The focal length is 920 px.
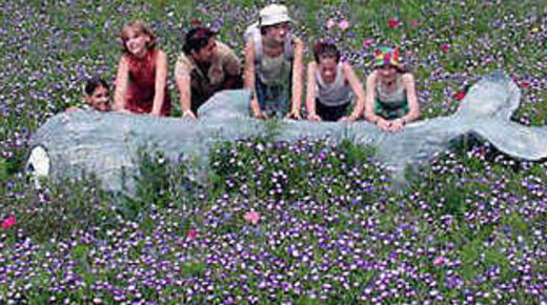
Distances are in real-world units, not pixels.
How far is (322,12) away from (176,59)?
104 inches

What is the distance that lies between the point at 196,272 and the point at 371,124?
2906mm

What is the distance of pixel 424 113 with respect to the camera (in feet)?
33.3

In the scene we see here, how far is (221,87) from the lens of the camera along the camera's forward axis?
10.3 m

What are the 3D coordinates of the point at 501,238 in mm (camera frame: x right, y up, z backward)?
(1655, -624, -6743)

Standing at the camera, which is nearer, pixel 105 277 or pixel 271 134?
pixel 105 277

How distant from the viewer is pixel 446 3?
14.1 m

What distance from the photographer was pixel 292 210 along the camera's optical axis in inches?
292

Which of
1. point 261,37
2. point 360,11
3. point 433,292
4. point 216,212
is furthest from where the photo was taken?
point 360,11

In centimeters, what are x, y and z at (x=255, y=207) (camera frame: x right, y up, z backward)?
(-15, -45, -752)

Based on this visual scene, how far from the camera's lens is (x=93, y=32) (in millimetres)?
14087

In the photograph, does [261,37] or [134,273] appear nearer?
[134,273]

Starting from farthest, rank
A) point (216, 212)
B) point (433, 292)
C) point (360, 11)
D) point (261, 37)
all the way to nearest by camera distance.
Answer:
point (360, 11) → point (261, 37) → point (216, 212) → point (433, 292)

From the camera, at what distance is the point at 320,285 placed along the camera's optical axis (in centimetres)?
619

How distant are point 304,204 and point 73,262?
1950 mm

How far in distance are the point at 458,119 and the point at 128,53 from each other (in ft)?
11.9

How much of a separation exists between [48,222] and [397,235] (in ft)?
9.42

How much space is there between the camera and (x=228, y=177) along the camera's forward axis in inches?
319

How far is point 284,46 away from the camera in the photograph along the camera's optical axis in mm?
10038

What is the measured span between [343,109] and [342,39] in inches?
137

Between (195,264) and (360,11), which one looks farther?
(360,11)

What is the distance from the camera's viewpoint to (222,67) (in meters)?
10.3

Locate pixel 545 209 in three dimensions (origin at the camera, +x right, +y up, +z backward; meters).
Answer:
(2.07, -0.44, -7.07)
